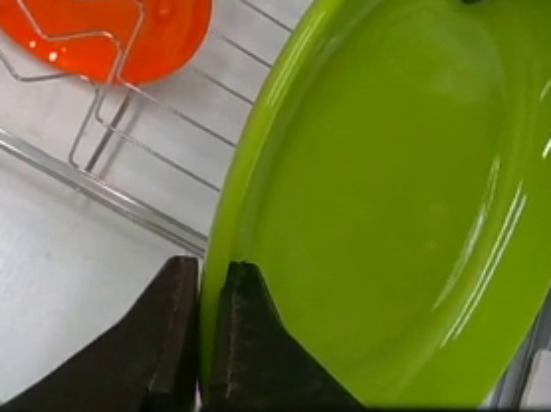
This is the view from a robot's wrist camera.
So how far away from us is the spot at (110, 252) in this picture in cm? The camera is 45.6 cm from the spot at (110, 252).
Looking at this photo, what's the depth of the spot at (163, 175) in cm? Looks like 47.7 cm.
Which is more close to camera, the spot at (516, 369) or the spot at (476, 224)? The spot at (476, 224) is nearer the lens.
